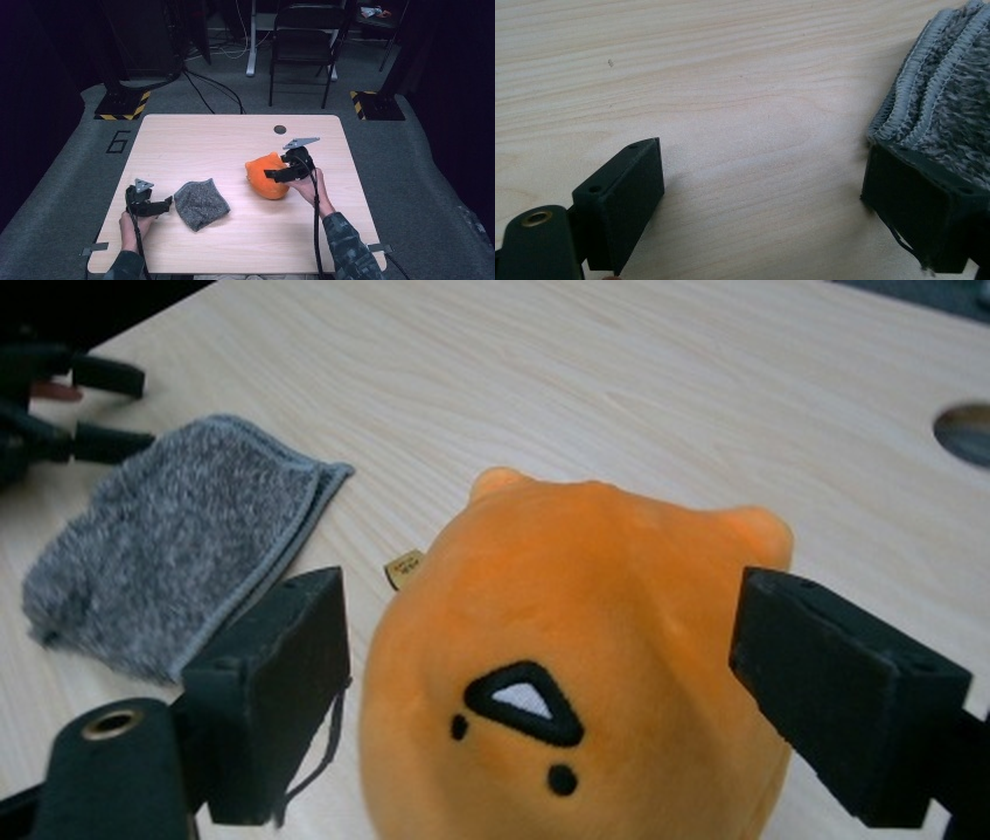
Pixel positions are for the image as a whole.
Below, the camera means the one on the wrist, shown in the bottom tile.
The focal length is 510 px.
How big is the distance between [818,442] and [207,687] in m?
0.297

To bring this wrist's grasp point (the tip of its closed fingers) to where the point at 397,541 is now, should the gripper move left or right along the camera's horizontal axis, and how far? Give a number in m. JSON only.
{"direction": "left", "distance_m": 0.059}

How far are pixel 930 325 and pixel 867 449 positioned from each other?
0.363ft

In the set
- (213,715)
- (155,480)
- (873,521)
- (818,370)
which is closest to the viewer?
(213,715)

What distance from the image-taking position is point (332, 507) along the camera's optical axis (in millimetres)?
287

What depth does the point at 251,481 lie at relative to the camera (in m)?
0.274

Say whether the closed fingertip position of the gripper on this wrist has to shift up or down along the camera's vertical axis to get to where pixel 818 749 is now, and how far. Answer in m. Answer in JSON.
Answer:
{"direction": "down", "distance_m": 0.021}

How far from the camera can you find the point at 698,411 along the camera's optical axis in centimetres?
28.6

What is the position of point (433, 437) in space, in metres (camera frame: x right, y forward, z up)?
(-0.036, 0.305, 0.075)

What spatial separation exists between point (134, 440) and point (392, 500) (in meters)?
0.169

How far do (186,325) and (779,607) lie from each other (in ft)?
1.622

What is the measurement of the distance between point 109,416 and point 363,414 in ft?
0.658

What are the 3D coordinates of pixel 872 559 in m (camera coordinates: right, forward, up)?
(0.170, 0.225, 0.001)

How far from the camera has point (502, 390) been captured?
1.044 ft

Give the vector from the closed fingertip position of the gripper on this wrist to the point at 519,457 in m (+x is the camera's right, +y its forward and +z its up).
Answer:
(0.006, 0.174, 0.066)

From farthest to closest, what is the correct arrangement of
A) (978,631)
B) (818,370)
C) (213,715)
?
1. (818,370)
2. (978,631)
3. (213,715)

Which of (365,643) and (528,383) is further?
(528,383)

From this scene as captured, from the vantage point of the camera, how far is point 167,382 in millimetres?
377

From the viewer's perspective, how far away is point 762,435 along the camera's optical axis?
0.270 m

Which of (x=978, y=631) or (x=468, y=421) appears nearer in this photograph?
(x=978, y=631)

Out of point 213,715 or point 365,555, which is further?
point 365,555

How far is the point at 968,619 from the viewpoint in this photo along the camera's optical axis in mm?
206

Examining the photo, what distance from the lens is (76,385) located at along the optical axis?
1.132 feet

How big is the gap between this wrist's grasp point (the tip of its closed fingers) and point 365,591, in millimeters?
160

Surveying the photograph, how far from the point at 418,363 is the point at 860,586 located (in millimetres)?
286

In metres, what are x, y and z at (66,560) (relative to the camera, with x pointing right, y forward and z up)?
(-0.212, 0.250, 0.000)

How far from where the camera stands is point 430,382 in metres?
0.334
